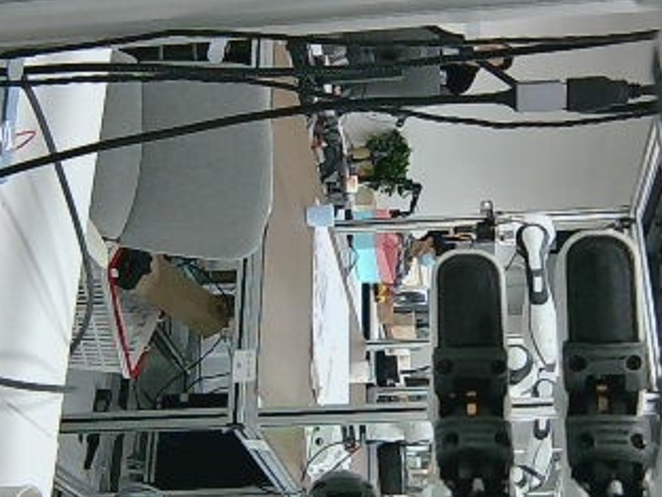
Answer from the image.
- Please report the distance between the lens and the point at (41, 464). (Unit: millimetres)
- 1104 mm
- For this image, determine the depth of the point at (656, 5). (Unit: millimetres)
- 90 mm
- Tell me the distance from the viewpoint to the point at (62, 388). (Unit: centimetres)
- 109.6 cm
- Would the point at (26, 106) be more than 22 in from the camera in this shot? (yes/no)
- Yes
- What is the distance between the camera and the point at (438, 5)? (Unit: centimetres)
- 47.1 cm
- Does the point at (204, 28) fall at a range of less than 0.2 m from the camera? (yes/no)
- No
